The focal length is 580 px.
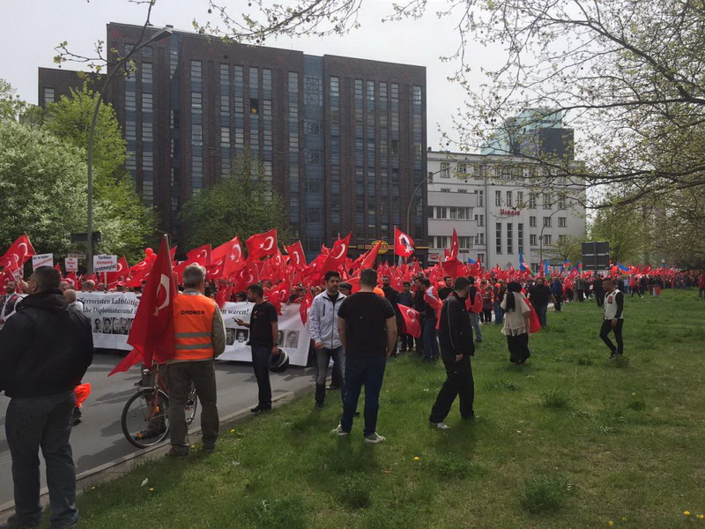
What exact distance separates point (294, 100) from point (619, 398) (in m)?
64.6

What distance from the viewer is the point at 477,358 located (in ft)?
42.3

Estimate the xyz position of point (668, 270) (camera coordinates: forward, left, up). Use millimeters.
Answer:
(73750, -40002, -725)

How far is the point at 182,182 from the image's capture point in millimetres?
63906

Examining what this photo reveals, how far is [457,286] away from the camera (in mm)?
7074

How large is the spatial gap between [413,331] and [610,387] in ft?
14.8

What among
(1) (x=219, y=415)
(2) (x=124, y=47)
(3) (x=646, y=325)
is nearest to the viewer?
(1) (x=219, y=415)

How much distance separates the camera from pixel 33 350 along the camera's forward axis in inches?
165

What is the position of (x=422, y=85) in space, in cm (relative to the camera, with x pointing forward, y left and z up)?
(7469, -898, 2288)

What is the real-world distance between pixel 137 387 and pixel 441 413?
5.70 meters

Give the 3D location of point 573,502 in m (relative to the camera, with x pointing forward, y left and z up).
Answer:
(4.58, -1.74, -1.87)

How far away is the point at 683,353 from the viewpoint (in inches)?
515

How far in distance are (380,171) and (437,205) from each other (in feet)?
34.3

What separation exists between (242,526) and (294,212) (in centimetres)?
6472

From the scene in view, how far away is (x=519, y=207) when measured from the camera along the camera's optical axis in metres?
10.2

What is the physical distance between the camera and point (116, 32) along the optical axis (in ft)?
183

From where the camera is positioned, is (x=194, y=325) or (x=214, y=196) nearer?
(x=194, y=325)

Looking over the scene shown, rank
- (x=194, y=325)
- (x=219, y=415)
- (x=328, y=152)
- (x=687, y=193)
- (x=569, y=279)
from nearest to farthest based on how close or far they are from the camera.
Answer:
(x=194, y=325)
(x=219, y=415)
(x=687, y=193)
(x=569, y=279)
(x=328, y=152)

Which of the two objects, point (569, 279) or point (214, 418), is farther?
point (569, 279)

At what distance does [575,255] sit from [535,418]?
64396 mm

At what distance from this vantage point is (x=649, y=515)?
4324mm

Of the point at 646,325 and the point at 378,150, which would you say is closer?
the point at 646,325

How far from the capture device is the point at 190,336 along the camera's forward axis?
19.5 feet
